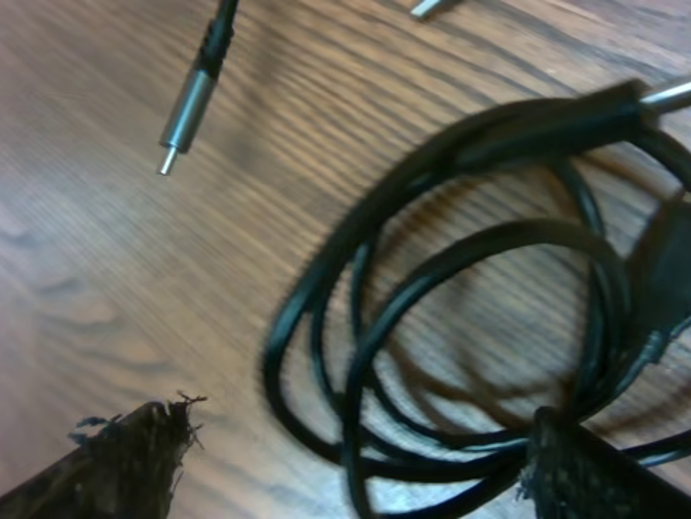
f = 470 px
Estimate how far the silver-tipped connector at (687,91) sits to the left or right of the gripper tips. Give it in inches. 2.9 right
How far in the gripper's pointing direction does the silver-tipped connector at (687,91) lie beyond the fingertips? Give it in inches. 1.5
Point the gripper at the silver-tipped connector at (687,91): going by the camera picture, up or down? up
